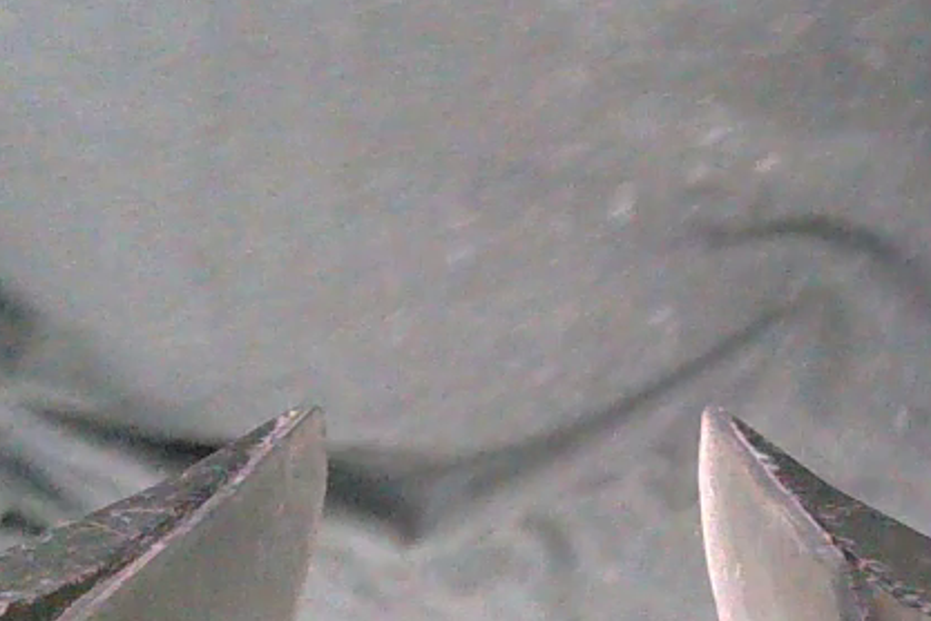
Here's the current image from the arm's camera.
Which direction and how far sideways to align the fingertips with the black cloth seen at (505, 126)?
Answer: left: 0.4 cm
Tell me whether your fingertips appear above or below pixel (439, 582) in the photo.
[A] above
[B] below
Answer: [A]
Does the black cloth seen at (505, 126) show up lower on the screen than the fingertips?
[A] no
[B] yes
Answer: [A]
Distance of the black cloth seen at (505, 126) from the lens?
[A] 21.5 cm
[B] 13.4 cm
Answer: [A]
